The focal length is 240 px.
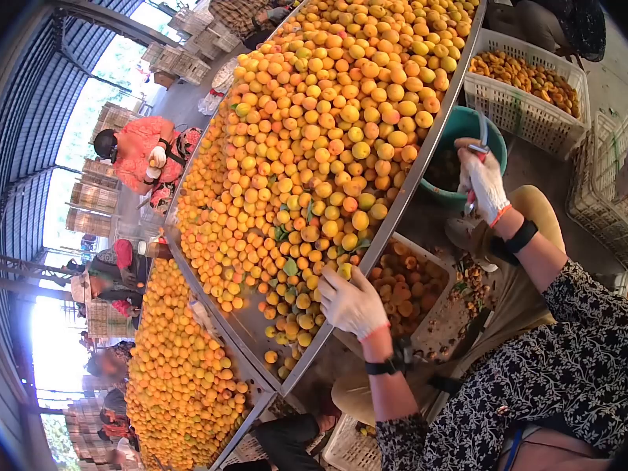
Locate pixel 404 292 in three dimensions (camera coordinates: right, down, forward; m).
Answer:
(0.236, 0.148, 0.586)

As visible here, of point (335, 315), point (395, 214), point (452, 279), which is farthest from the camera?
point (452, 279)

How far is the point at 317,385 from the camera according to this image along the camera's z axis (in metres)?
0.920

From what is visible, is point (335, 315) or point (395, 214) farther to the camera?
point (395, 214)

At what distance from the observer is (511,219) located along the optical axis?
0.276 m

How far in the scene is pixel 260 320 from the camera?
2.220 ft

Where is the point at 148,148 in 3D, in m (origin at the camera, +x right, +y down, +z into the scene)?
(-0.952, -0.505, 1.079)

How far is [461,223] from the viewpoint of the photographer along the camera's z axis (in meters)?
0.708

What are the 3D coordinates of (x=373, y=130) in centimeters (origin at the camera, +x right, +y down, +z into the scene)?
(13.2, -23.3, 48.9)

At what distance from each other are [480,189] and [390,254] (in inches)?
14.74

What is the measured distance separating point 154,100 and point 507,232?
615.0 cm

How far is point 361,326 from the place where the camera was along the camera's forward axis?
383 millimetres

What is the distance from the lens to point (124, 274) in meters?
1.011

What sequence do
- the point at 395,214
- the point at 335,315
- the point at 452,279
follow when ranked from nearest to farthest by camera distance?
the point at 335,315 → the point at 395,214 → the point at 452,279

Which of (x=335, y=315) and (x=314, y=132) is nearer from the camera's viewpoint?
(x=335, y=315)

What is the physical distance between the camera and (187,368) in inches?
28.96

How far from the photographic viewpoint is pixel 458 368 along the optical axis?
37.1 centimetres

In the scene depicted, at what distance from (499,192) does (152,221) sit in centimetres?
236.4

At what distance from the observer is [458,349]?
67.8 cm

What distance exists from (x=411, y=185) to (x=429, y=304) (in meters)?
0.320

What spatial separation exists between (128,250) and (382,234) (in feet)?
4.756

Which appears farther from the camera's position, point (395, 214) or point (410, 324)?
point (410, 324)

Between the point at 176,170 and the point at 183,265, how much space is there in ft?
2.334
